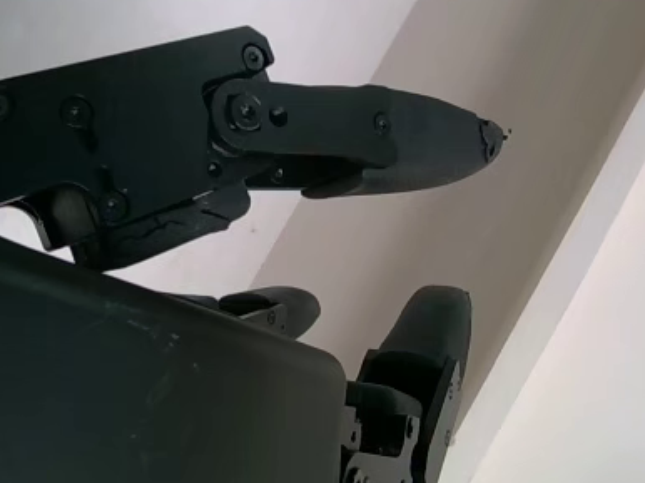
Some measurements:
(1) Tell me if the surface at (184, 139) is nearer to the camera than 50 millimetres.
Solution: No.
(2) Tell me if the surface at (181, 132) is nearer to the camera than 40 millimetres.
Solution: No.
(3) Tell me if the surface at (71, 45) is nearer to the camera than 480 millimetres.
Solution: Yes.
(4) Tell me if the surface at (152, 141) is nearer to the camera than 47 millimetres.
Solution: No.
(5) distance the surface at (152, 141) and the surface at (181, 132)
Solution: About 4 millimetres apart.
